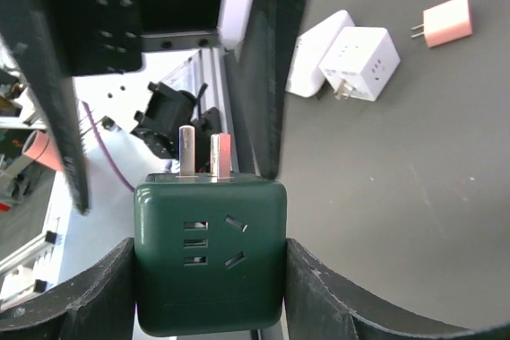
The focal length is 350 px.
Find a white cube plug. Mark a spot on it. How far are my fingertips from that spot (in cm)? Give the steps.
Where the fingertips would meet: pixel (214, 246), depth ≈ 14.9 cm
White cube plug: pixel (359, 65), depth ≈ 38.9 cm
Ahead = object depth − fingertip depth = 38.9 − 14.9 = 24.0 cm
Right of the fingertips ≈ 15.6 cm
Down from the fingertips ≈ -16.9 cm
Total distance = √(ahead² + right² + down²) = √(24.0² + 15.6² + (-16.9)²) = 33.2 cm
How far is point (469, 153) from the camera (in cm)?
33.4
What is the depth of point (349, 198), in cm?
39.7
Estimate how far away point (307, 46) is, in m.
0.483
